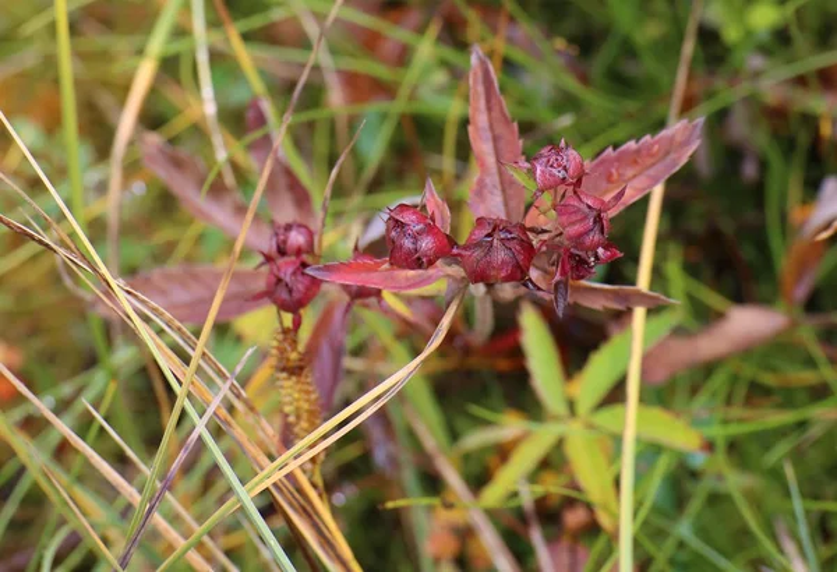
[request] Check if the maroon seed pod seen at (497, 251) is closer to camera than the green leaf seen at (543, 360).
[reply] Yep.
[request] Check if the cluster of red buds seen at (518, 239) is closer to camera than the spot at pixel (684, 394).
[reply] Yep.
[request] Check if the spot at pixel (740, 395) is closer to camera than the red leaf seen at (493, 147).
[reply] Nope.
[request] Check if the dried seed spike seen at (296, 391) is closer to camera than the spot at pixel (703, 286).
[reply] Yep.
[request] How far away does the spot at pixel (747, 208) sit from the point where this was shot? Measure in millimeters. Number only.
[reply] 344
